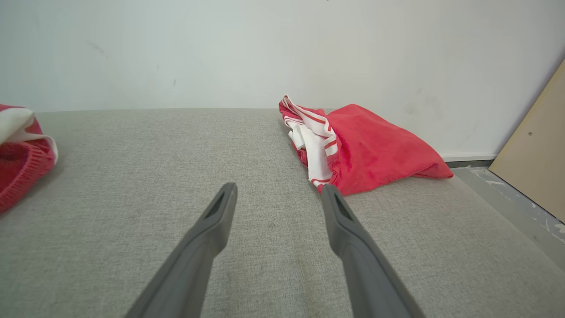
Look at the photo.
Based on this photo, what's the distance between pixel 255,136 and pixel 145,135 (m)? No need to be exact. Just the number.
0.14
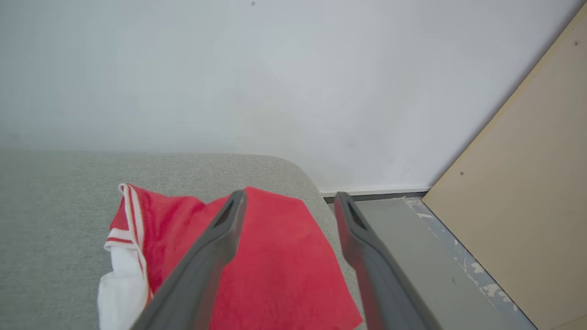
Based on this photo, what's the distance between pixel 476,43 and pixel 240,107 (m)? No need to be exact. Just the number.
0.60
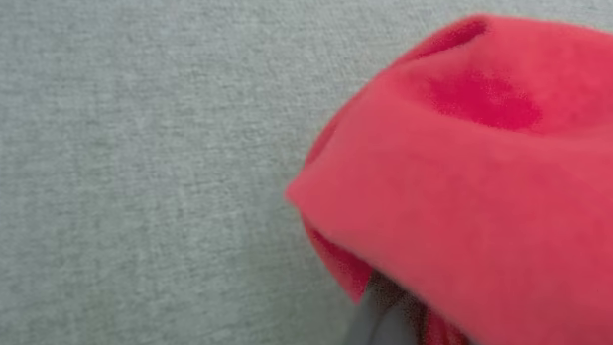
Based on this photo, what's the distance between pixel 122,173 and pixel 258,169 (m)? No need to be exact. Just the number.
0.03
